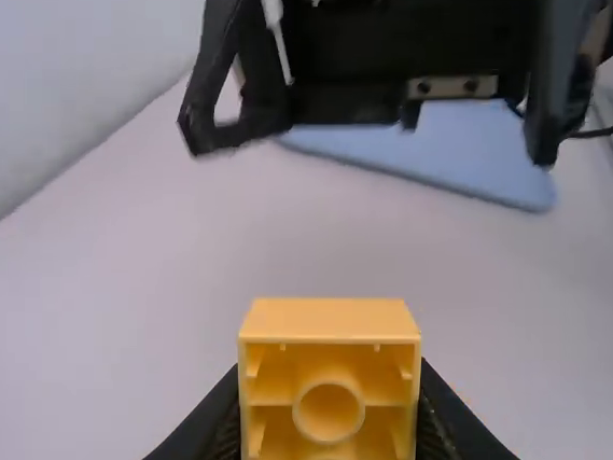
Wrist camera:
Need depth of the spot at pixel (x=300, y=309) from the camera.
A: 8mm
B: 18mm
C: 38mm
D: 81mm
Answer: D
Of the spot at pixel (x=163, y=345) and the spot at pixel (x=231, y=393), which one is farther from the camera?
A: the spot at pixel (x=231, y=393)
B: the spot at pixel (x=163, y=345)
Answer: B
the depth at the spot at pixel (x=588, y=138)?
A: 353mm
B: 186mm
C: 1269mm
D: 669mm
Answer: D
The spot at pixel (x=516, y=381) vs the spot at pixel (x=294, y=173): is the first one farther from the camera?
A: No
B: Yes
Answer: A
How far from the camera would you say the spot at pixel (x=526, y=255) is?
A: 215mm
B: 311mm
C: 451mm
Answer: C
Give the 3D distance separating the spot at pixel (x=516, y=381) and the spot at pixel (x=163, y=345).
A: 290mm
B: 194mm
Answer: A
